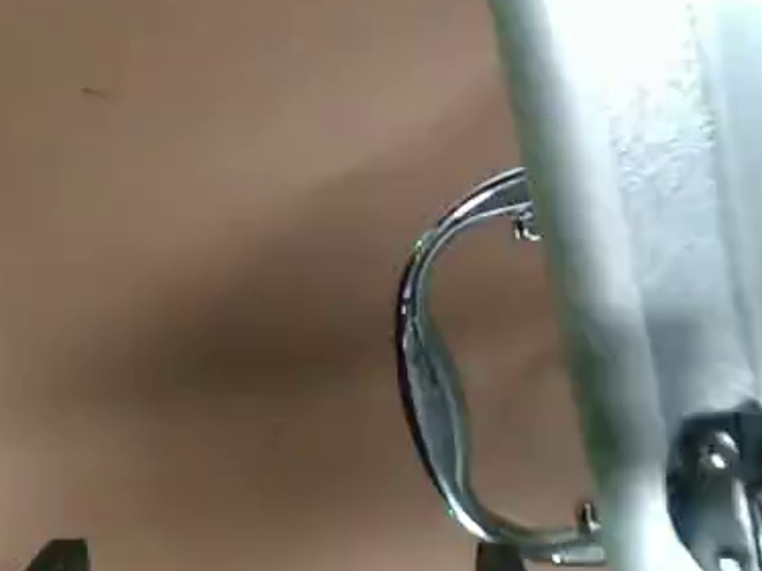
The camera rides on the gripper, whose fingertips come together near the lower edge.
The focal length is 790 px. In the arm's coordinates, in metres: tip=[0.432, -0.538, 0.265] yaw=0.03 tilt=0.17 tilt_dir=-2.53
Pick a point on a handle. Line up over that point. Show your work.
Handle: pixel (471, 512)
Spot straight below the gripper: (391, 295)
Offset right in the image ~ 0.039 m
Offset up in the image ~ -0.027 m
Image right, in the arm's axes = (cos(yaw), sin(yaw)) = (cos(0.03), sin(0.03)) = (1.000, 0.030)
Image up, in the arm's axes = (-sin(yaw), cos(yaw)) = (-0.030, 1.000)
Move = offset right * image right + offset up * image up = 0.039 * (1.000, 0.030) + (-0.027) * (-0.030, 1.000) = (0.040, -0.026) m
New position = tip + move = (0.432, -0.538) + (0.040, -0.026) = (0.472, -0.564) m
Length of the move = sqrt(0.040**2 + (-0.026)**2) = 0.048 m
Lined up before the move (within 0.02 m)? 0.048 >= 0.02, so no
